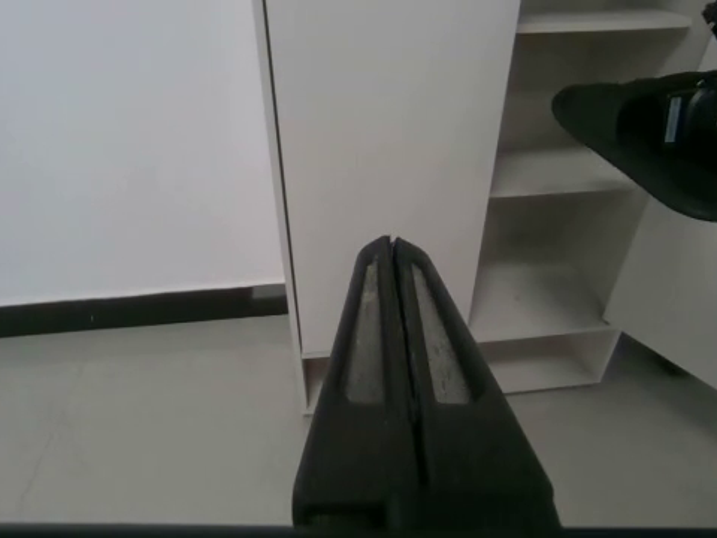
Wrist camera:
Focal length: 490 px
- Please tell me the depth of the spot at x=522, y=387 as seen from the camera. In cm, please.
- Depth: 77.9 cm.
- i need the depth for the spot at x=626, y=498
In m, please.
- The depth is 0.658 m.
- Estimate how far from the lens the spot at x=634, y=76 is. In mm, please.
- Close to 629 mm.
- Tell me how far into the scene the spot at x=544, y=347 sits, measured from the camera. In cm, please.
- 83.4 cm.
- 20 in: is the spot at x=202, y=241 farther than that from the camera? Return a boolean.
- true
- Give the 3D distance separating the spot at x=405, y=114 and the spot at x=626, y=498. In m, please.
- The distance is about 0.593 m.
